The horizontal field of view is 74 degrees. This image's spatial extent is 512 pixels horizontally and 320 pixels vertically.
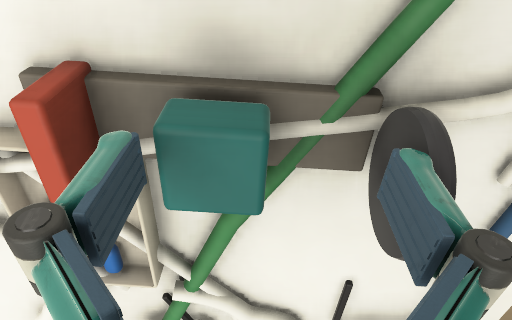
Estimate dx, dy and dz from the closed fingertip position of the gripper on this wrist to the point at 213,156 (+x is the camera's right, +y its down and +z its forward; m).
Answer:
(-0.022, -0.003, 0.010)

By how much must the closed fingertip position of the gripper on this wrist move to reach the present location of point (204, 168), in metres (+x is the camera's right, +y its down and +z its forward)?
(-0.026, 0.002, 0.014)

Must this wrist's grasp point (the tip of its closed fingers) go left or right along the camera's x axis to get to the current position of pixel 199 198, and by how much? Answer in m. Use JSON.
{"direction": "left", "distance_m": 0.030}

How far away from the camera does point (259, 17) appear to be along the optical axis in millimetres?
164

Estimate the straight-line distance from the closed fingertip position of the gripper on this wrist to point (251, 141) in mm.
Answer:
12

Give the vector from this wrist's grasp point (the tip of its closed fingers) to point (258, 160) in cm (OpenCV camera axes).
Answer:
(-0.2, -0.1, 1.1)

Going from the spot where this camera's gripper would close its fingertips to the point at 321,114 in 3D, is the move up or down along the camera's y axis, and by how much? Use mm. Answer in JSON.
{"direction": "up", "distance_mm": 26}

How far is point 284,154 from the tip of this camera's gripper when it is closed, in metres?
0.062

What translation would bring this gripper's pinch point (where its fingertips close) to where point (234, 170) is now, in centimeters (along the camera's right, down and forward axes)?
(-1.3, 0.3, 1.4)

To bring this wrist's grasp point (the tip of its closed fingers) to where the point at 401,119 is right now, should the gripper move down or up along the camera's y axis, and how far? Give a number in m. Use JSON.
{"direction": "up", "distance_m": 0.020}

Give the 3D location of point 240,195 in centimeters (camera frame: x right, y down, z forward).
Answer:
(-0.7, 1.7, 16.0)

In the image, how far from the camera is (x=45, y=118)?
14.6 cm

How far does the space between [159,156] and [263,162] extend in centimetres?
4.6

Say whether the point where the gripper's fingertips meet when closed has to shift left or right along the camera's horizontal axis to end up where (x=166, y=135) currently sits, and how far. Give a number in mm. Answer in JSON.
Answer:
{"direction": "left", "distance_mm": 40}

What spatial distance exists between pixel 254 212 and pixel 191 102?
0.061m

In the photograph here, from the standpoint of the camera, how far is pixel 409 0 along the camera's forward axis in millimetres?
157

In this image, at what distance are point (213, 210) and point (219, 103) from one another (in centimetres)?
5.2

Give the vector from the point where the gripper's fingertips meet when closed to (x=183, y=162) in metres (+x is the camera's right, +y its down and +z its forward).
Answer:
(-0.035, -0.001, 0.013)

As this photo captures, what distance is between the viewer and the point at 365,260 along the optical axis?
27.0 cm

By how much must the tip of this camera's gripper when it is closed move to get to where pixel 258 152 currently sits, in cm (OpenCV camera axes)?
(-0.2, -0.5, 0.8)
